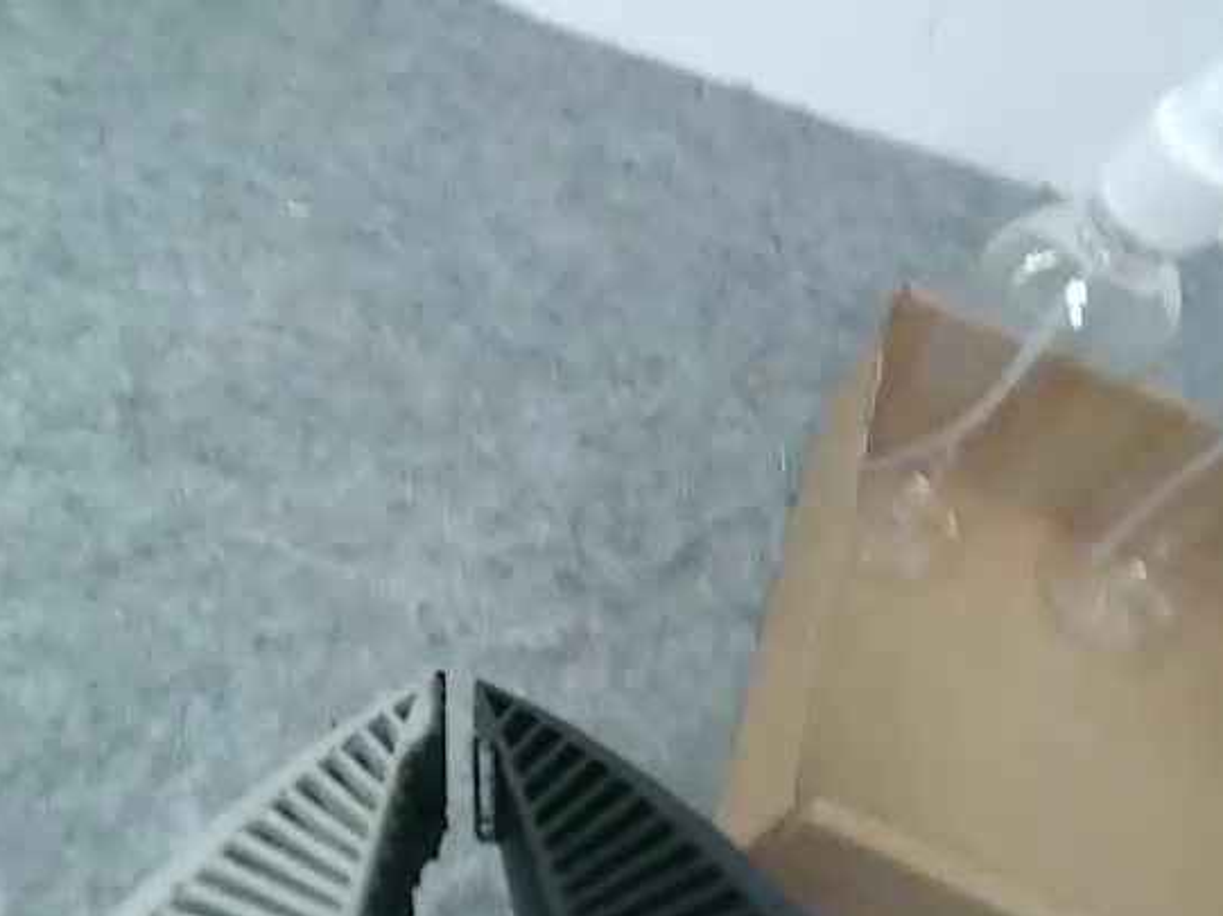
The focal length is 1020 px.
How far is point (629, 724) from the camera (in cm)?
23.4
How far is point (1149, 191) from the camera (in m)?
0.18
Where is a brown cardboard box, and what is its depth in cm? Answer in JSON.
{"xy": [1036, 824], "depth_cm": 24.2}
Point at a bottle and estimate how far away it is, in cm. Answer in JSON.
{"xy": [1077, 277], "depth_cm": 20.6}
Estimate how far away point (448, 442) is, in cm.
26.9
